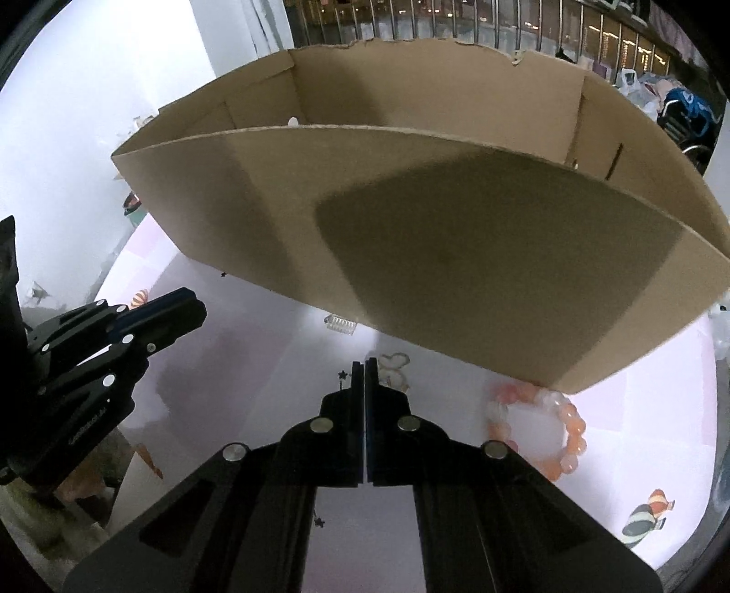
Distance from camera: which is greater, the surface at (x=266, y=173) or the surface at (x=234, y=254)? Tell me briefly. Farther: the surface at (x=234, y=254)
When you look at this picture and think about how far things are from the camera, which would you say is nearer, the surface at (x=231, y=480) or the surface at (x=398, y=251)? Tell me briefly. The surface at (x=231, y=480) is nearer the lens.
how far between the surface at (x=234, y=254) and the surface at (x=139, y=413)
Measure in cm. Tell me briefly. My estimate is 13.3 cm.
Looking at this photo, would you say the surface at (x=362, y=507) is nearer to the camera than the surface at (x=139, y=413)? yep
does the surface at (x=425, y=74) exceed 40 cm in distance from the camera nope
how far is it the surface at (x=398, y=251) to the surface at (x=425, y=74)
Measure in cm. Tell me briefly. About 22.0 cm, straight-line.
How far do you reckon the surface at (x=231, y=480) is from the surface at (x=362, y=507)? Measure in cm. Tell me briefly. I get 7.9 cm.
